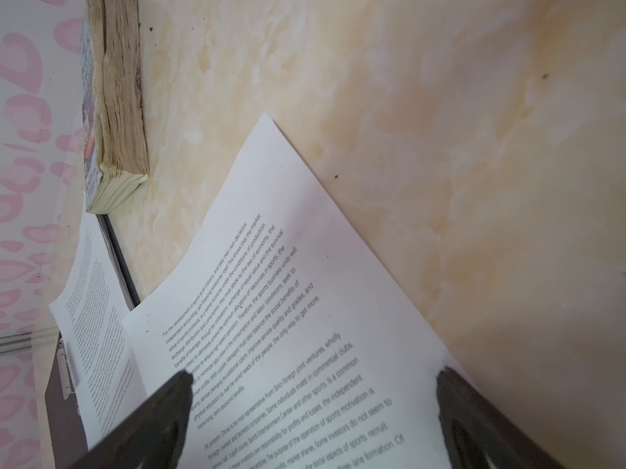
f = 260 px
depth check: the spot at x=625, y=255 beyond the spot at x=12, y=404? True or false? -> False.
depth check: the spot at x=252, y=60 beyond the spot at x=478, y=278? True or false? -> True.
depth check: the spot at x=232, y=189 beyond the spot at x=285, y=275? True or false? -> True.
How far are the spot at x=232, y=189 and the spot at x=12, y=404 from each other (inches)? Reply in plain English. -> approx 37.0 inches
